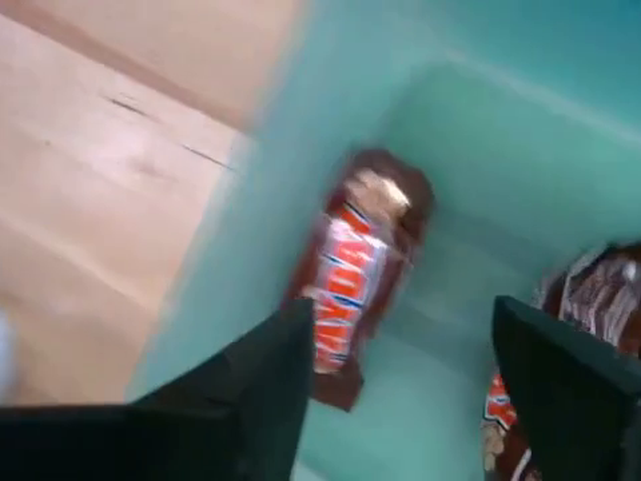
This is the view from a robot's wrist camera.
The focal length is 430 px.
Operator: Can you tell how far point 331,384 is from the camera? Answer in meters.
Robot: 0.155 meters.
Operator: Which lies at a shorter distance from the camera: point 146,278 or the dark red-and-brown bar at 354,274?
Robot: The dark red-and-brown bar at 354,274.
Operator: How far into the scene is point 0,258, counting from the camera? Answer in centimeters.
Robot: 23.3 centimeters.
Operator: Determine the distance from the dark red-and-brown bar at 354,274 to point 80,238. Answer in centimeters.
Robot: 14.4 centimeters.
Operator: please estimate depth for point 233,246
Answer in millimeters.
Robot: 190 millimeters.
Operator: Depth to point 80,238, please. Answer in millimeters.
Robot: 217 millimeters.
